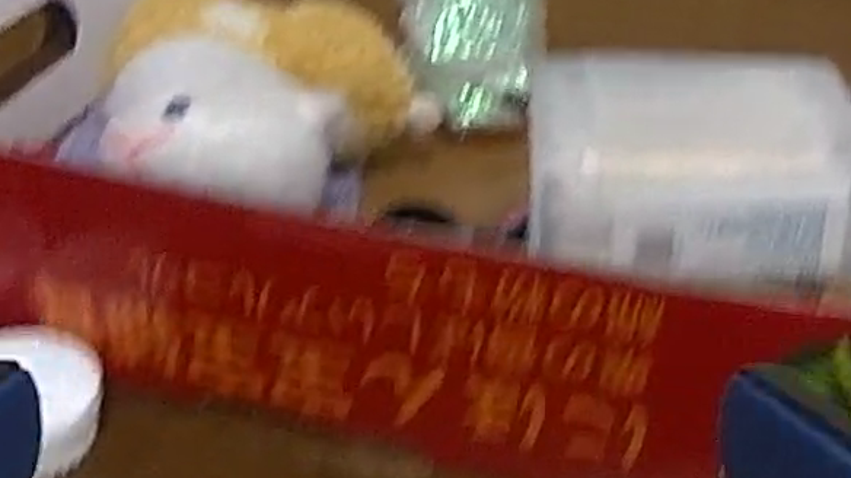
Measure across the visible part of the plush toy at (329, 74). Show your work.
Real size ≈ 10.8 cm
Endpoints: (133, 7), (437, 112)
Size in the image = √((437 − 133)² + (112 − 7)²) = 322 px
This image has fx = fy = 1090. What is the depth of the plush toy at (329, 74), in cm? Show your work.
Depth = focal length × real size ÷ size in the image = 1090 × 10.8 ÷ 322 = 36.6 cm
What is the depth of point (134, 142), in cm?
27.7
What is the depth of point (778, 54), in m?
0.412
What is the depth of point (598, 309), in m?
0.217
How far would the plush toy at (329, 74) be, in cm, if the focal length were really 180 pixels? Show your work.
Depth = focal length × real size ÷ size in the image = 180 × 10.8 ÷ 322 = 6.0 cm
